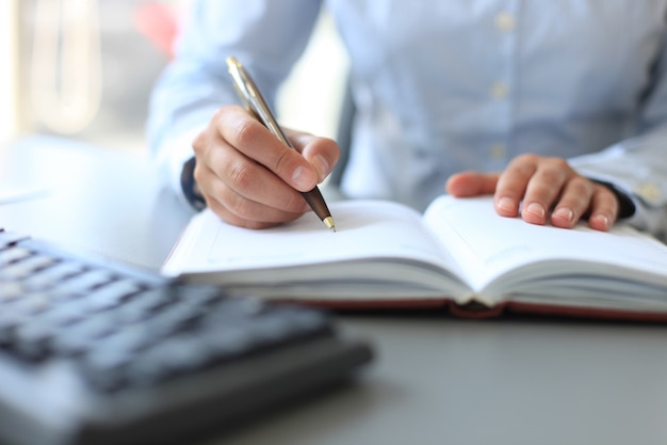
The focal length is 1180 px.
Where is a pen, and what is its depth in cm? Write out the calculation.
Pixel: (273, 127)
Edges: (228, 59), (335, 229)
Span in pixels = sqrt((335 - 228)^2 + (229 - 59)^2) = 201 px
Real span ≈ 12.3 cm
Depth = focal length * real span / span in pixels = 1180 * 12.3 / 201 = 72.2 cm
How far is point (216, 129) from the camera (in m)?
0.724
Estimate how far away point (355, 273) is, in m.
0.582
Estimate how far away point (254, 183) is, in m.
0.676
